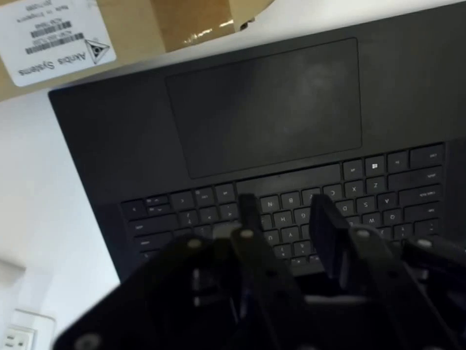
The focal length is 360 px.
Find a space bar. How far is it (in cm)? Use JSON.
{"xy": [315, 177], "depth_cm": 31.4}
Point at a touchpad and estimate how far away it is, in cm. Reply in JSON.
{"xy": [267, 108], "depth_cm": 28.9}
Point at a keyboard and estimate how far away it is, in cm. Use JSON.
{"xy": [383, 188], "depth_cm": 31.8}
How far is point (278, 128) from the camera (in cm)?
29.6
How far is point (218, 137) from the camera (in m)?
0.30
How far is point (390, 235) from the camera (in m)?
0.34
